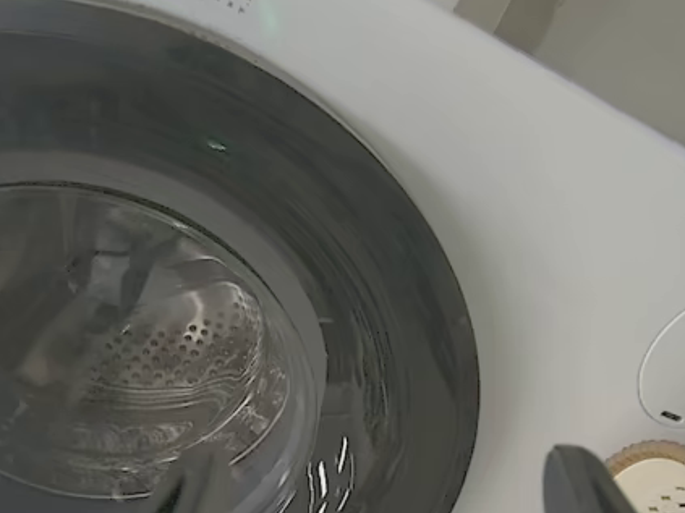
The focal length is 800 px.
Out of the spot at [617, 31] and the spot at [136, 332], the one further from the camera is the spot at [617, 31].
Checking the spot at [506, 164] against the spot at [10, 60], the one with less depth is the spot at [10, 60].
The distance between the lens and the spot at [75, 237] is 45.5 cm.
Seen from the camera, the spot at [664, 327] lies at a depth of 50.0 cm.
